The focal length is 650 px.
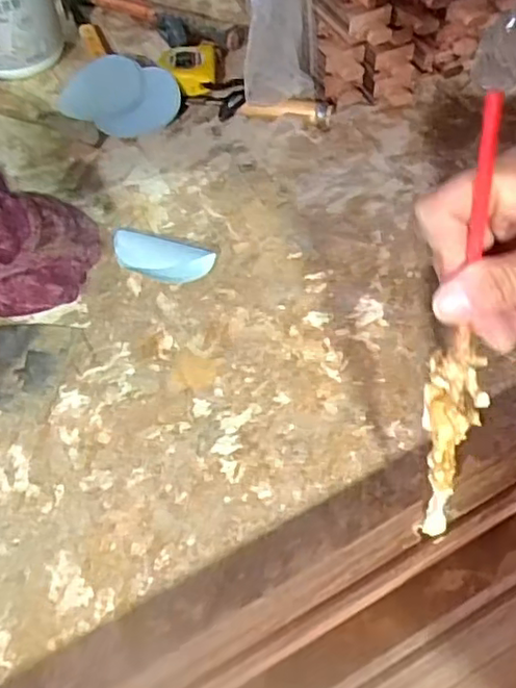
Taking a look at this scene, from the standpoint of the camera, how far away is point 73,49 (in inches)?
30.33

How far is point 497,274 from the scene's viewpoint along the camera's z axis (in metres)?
0.30

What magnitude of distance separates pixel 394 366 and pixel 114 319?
23.4 cm

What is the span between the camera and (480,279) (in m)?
0.30

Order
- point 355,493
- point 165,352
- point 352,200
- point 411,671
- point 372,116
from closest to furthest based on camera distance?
1. point 411,671
2. point 355,493
3. point 165,352
4. point 352,200
5. point 372,116

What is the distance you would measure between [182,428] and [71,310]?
0.15 m

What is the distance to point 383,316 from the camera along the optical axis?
54.2cm

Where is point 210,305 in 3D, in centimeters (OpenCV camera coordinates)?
(-4.0, -3.3, 55.5)

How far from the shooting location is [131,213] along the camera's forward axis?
620 millimetres

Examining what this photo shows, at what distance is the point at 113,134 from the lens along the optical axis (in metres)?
0.68

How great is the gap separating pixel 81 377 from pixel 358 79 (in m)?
0.42

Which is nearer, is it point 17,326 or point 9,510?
point 9,510

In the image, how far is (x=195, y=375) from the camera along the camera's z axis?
1.701 feet

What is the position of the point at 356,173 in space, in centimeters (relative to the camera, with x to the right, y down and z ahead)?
(9.7, -16.9, 63.8)

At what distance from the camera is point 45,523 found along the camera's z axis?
0.46m

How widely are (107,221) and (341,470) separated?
0.32m

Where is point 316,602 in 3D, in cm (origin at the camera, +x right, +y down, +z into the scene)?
(3.4, 14.8, 38.4)

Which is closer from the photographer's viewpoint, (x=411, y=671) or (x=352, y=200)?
(x=411, y=671)

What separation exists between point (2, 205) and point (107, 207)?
137mm

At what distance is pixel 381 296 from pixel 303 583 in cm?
25.7

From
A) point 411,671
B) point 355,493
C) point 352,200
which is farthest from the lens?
point 352,200

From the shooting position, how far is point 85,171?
649 millimetres

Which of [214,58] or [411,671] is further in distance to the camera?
[214,58]
